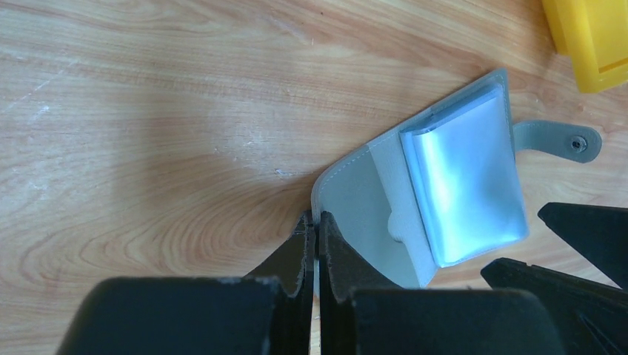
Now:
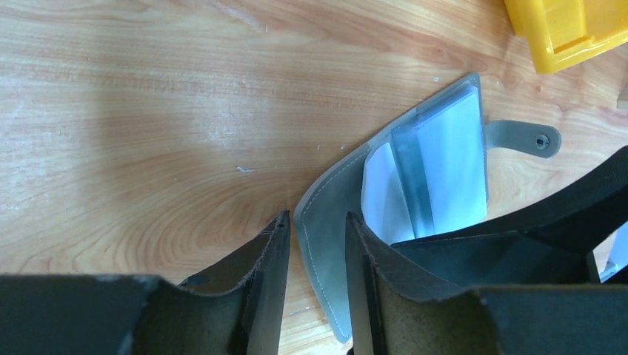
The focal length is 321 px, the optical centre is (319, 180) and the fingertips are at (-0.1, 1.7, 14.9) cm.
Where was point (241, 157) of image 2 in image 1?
[281, 160]
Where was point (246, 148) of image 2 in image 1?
[286, 152]
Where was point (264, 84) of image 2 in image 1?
[307, 93]
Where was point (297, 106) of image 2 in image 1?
[336, 115]
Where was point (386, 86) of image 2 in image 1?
[423, 99]
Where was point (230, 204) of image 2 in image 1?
[268, 205]
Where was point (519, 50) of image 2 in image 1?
[561, 69]
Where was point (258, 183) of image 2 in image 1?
[295, 187]
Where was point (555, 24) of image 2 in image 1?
[601, 42]
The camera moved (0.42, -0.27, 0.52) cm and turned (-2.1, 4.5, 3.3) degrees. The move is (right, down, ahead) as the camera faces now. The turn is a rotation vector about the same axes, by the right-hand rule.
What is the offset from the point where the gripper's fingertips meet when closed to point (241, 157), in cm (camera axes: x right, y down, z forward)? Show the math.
Match in image 1: (281, 160)
Lens distortion: small
Corrected for the turn = (281, 160) rotated by (2.1, -4.5, -3.3) degrees = (254, 151)
Shift in x = 254 - 241 = 13 px
Pixels from centre = 254 - 319 = -65 px
Depth = (focal length · move right - pixels from centre · move ahead) / shift = (321 · 0.42 - (-65) · 0.52) / 13 = (134.82 - (-33.8)) / 13 = 168.62 / 13 = 13.0 cm
Right of the camera = (x - centre x) · depth / focal length = (241 - 319) · 13.0 / 321 = -3.2 cm
Down from the camera = (y - centre y) · depth / focal length = (157 - 180) · 13.0 / 321 = -0.9 cm
Offset = (right, down, depth) - fingertips = (-3.2, -0.9, 13.0) - (-0.1, 1.7, 14.9) = (-3.1, -2.6, -1.9) cm
Is that point where the fingertips would close? no
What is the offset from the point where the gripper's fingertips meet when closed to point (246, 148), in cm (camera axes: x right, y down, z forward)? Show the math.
Match in image 1: (286, 152)
Lens distortion: small
Corrected for the turn = (286, 152) rotated by (2.1, -4.5, -3.3) degrees = (258, 142)
Shift in x = 258 - 246 = 12 px
Pixels from centre = 258 - 319 = -61 px
Depth = (focal length · move right - pixels from centre · move ahead) / shift = (321 · 0.42 - (-61) · 0.52) / 12 = (134.82 - (-31.72)) / 12 = 166.54 / 12 = 13.9 cm
Right of the camera = (x - centre x) · depth / focal length = (246 - 319) · 13.9 / 321 = -3.2 cm
Down from the camera = (y - centre y) · depth / focal length = (148 - 180) · 13.9 / 321 = -1.4 cm
Offset = (right, down, depth) - fingertips = (-3.2, -1.4, 13.9) - (-0.1, 1.7, 14.9) = (-3.1, -3.1, -1.0) cm
Is that point where the fingertips would close? no
